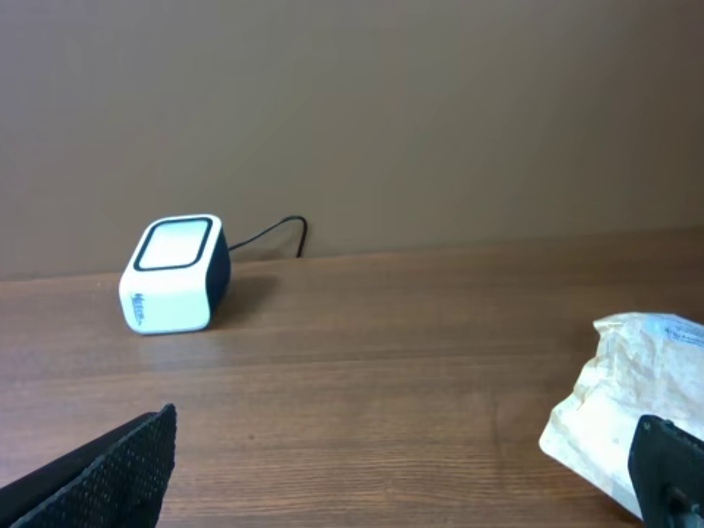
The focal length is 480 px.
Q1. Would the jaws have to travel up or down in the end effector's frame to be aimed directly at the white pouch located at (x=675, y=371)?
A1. down

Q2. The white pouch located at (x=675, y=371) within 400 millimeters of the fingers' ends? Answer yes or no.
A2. yes

